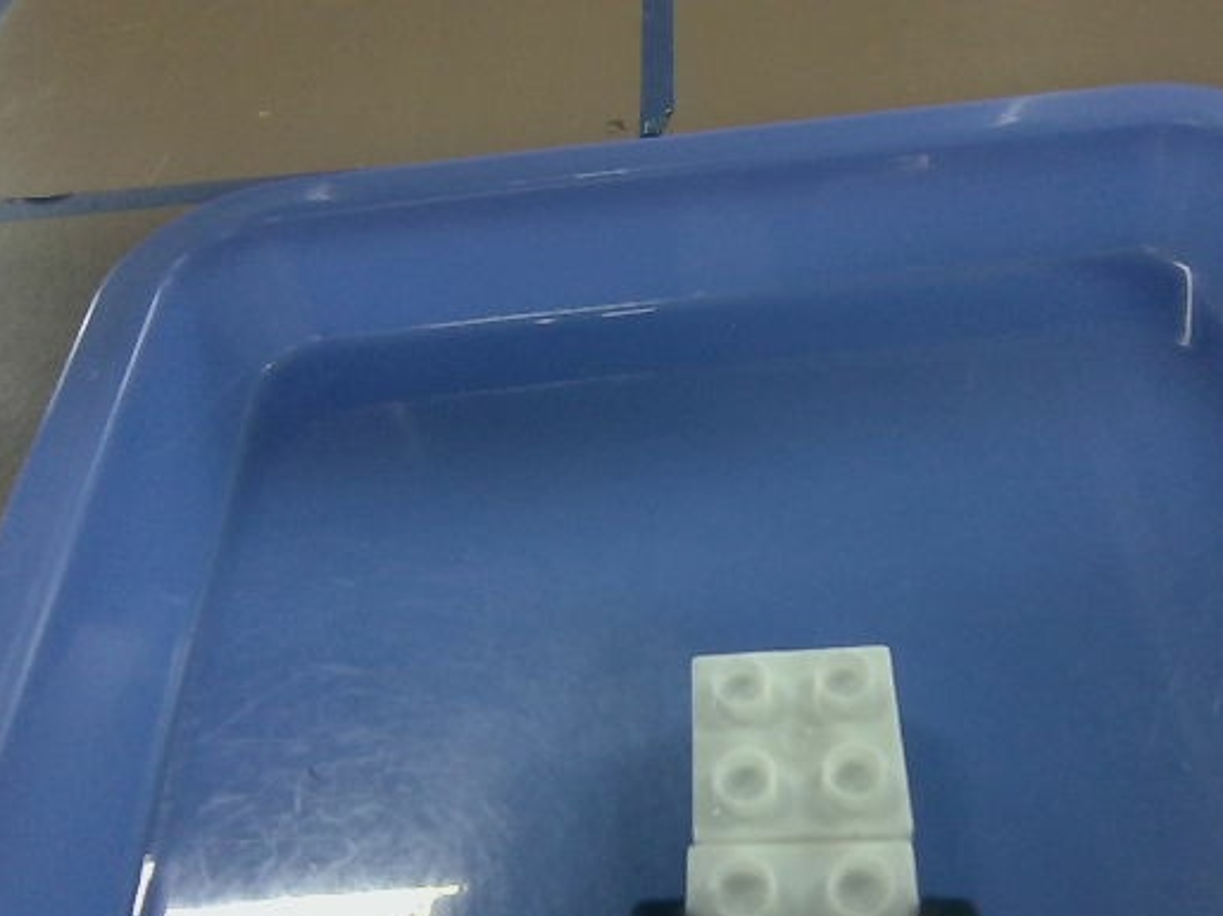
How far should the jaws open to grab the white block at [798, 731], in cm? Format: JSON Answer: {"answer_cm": 3.1}
